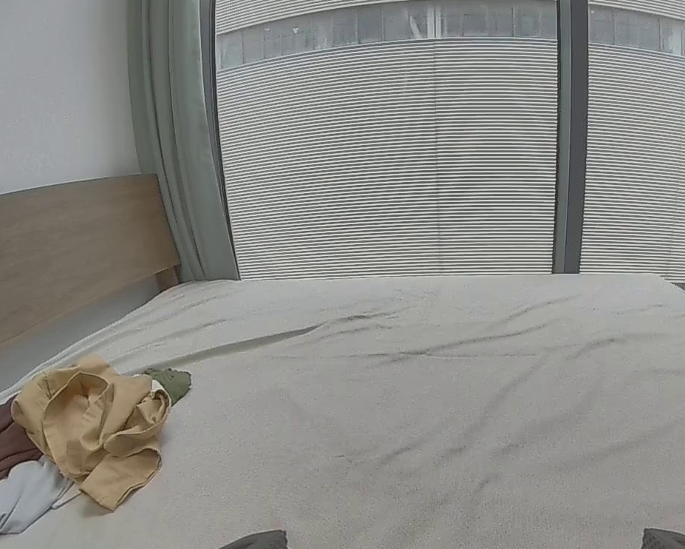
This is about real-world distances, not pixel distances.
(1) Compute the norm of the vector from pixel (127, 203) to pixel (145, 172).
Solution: That's roughly 0.22 metres.
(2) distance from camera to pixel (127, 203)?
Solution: 1.46 metres, roughly.
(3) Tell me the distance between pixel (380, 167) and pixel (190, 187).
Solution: I get 0.75 metres.
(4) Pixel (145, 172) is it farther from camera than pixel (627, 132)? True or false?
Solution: True.
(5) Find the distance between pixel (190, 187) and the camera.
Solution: Around 1.56 metres.
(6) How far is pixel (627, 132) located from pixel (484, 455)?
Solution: I get 1.31 metres.
